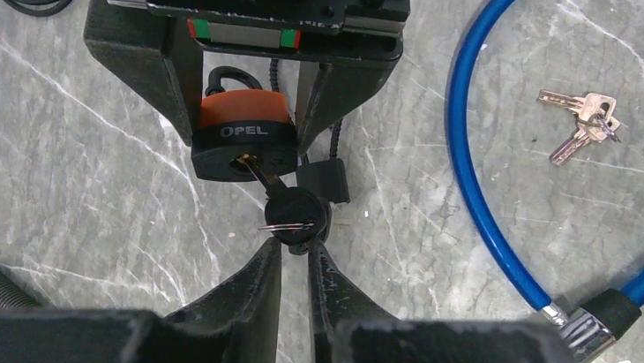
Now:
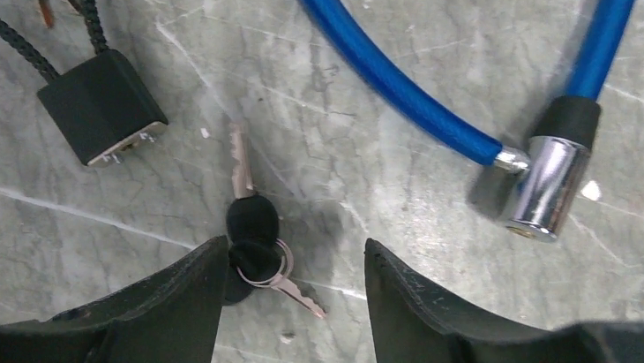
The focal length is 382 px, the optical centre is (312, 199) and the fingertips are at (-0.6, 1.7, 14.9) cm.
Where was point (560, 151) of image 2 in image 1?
[588, 324]
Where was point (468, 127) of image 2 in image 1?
[531, 280]
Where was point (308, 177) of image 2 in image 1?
[414, 264]
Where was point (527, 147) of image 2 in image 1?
[573, 311]
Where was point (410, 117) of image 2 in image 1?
[494, 256]
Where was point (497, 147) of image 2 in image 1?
[546, 302]
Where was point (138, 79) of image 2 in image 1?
[344, 176]
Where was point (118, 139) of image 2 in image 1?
[322, 202]
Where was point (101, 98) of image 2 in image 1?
[323, 181]
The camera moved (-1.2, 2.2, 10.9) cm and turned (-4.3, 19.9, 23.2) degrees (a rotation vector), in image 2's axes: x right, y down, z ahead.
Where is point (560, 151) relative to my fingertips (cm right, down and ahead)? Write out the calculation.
Match in image 1: (588, 324)
Lens distortion: small
Without the rotation = (588, 324) rotated by (4.3, -19.9, -23.2) degrees = (438, 202)
Disparity in x = 438 - 560 = -122 px
Pixels from centre = 438 - 312 = 126 px
Depth = (focal length × move right - pixels from centre × move ahead) / disparity = (382 × (-1.2) - 126 × 10.9) / (-122) = (-458.4 - 1373.4) / (-122) = -1831.8 / (-122) = 15.0 cm
Right of the camera ≈ 9.9 cm
Down from the camera ≈ -1.9 cm
Offset = (right, down, depth) - fingertips = (9.9, -1.9, 15.0) - (-0.6, 1.7, 14.9) = (10.5, -3.6, 0.1) cm
Is that point where the fingertips would close? no
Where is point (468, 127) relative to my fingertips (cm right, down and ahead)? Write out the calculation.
Match in image 1: (531, 280)
Lens distortion: small
Without the rotation = (531, 280) rotated by (4.3, -19.9, -23.2) degrees = (388, 187)
Disparity in x = 388 - 468 = -80 px
Pixels from centre = 388 - 312 = 76 px
Depth = (focal length × move right - pixels from centre × move ahead) / disparity = (382 × (-1.2) - 76 × 10.9) / (-80) = (-458.4 - 828.4) / (-80) = -1286.8 / (-80) = 16.1 cm
Right of the camera = (x - centre x) × depth / focal length = (468 - 312) × 16.1 / 382 = 6.6 cm
Down from the camera = (y - centre y) × depth / focal length = (127 - 199) × 16.1 / 382 = -3.0 cm
Offset = (right, down, depth) - fingertips = (6.6, -3.0, 16.1) - (-0.6, 1.7, 14.9) = (7.2, -4.7, 1.2) cm
Is that point where the fingertips would close? no
